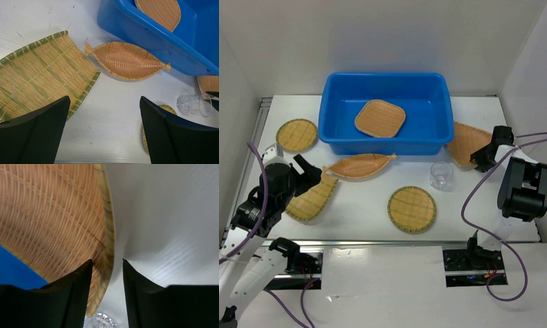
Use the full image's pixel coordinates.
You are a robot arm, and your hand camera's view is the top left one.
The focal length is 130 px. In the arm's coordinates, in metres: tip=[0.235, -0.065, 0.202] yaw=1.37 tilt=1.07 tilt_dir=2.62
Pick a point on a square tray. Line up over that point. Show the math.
Square tray: pixel (37, 78)
Where the gripper would land: (65, 97)
Error right in the picture ≈ -0.062 m
Error up in the picture ≈ 0.038 m
Picture right, in the arm's axes = (cos(yaw), sin(yaw)) = (cos(1.37), sin(1.37)) = (0.199, 0.980)
Picture up, in the arm's axes = (-sin(yaw), cos(yaw)) = (-0.980, 0.199)
Move = error right * picture right + error up * picture up = -0.062 * (0.199, 0.980) + 0.038 * (-0.980, 0.199) = (-0.050, -0.053) m
Goal = tip + move = (0.235, -0.065) + (-0.050, -0.053) = (0.185, -0.118) m
Length of the move = sqrt((-0.050)^2 + (-0.053)^2) = 0.073 m
Lined up before the move (within 0.02 m)? 0.073 >= 0.02, so no
